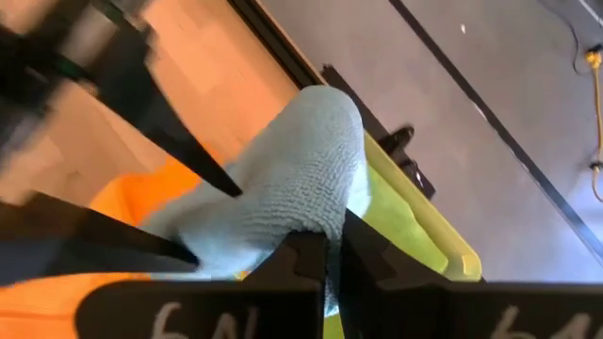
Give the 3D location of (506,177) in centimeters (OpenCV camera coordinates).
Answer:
(100.6, 3.5, 148.6)

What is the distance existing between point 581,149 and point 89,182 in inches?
87.91

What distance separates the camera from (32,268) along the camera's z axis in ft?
0.341

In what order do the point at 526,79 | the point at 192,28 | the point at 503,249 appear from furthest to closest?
the point at 526,79 → the point at 503,249 → the point at 192,28

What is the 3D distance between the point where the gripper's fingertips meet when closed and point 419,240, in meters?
0.270

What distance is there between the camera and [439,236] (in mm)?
339

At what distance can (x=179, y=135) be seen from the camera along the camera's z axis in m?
0.122

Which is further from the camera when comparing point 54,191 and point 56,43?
point 54,191

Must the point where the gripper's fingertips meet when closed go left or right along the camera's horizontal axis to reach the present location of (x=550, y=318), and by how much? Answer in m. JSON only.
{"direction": "right", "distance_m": 0.019}

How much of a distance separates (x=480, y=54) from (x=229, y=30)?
1693mm

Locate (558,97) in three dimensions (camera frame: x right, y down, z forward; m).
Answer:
(1.451, -0.412, 1.707)

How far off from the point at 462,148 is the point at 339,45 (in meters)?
0.753

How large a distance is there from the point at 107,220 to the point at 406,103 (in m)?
1.455

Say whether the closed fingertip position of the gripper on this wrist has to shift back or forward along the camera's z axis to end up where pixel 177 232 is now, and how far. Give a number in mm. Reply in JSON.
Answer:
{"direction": "forward", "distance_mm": 25}

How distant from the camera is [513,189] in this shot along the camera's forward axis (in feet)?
4.860

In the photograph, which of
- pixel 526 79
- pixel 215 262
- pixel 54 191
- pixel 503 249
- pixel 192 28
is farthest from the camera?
pixel 526 79

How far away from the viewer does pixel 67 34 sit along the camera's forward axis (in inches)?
3.95

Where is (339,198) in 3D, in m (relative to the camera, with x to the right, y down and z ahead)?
(0.012, 0.008, 0.093)

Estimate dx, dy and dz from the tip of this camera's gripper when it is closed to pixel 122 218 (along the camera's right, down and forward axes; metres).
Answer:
(-0.169, 0.025, 0.160)

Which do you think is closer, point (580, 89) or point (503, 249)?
point (503, 249)

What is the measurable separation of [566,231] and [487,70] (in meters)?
0.911

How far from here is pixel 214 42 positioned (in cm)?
35.5

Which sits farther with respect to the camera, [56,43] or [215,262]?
[215,262]

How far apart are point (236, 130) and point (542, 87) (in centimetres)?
200.4

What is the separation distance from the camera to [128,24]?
0.101m

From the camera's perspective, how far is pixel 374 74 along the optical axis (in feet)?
4.603

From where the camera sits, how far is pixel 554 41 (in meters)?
1.804
